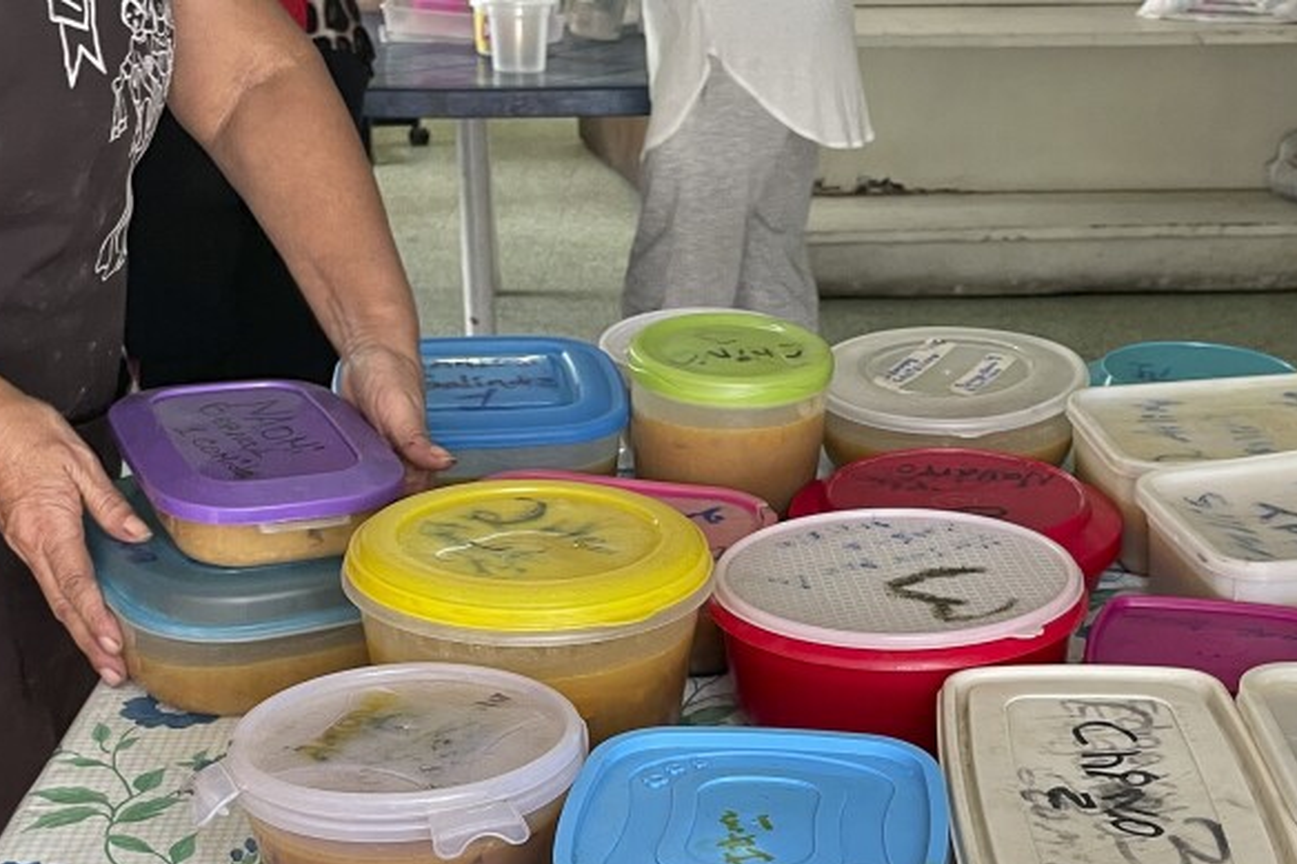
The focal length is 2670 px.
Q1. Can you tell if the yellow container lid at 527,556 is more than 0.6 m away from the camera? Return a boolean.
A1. True

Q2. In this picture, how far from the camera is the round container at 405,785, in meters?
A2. 1.267 m.

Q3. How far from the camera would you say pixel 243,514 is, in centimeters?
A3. 146.6 cm.

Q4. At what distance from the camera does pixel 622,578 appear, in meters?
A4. 1.388 m.

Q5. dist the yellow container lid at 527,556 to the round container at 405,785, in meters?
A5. 0.208 m.

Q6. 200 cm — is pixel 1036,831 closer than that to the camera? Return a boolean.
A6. True

